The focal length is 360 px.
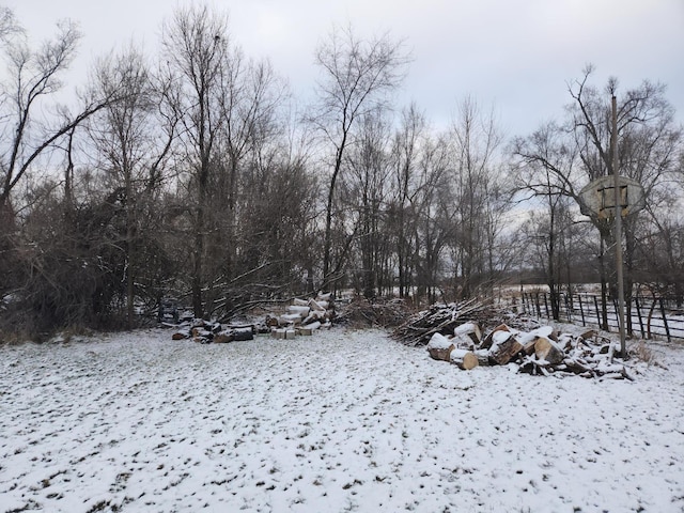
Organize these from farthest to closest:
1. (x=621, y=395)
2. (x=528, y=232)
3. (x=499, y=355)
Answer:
(x=528, y=232) → (x=499, y=355) → (x=621, y=395)

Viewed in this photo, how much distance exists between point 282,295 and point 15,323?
7542 mm

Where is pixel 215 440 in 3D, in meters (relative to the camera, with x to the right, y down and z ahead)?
(-1.31, 1.91, 3.70)

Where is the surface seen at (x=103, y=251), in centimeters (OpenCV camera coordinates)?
(-701, -14, 1050)

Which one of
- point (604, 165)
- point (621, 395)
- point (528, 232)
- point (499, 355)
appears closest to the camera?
point (621, 395)

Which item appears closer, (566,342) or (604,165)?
(566,342)

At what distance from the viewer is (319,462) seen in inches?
131

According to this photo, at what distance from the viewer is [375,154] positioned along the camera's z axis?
20.1m

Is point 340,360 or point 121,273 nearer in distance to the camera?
point 340,360

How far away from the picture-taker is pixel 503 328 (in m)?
7.34

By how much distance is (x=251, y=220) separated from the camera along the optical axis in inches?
472

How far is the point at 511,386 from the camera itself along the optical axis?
531 centimetres

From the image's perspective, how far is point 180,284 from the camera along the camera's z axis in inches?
479

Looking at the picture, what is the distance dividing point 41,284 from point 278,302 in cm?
682

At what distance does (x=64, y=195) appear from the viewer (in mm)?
9992

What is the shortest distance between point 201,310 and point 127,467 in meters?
9.02

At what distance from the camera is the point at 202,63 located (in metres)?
12.0

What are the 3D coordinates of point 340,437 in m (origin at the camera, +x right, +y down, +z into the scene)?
(-0.02, 1.93, 3.82)

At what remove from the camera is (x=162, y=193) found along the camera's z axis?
10992 mm

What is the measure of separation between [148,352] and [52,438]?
15.0 ft

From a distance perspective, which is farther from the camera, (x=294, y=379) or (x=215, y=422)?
(x=294, y=379)

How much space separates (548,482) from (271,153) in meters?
16.6

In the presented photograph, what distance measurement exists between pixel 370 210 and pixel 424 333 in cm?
918
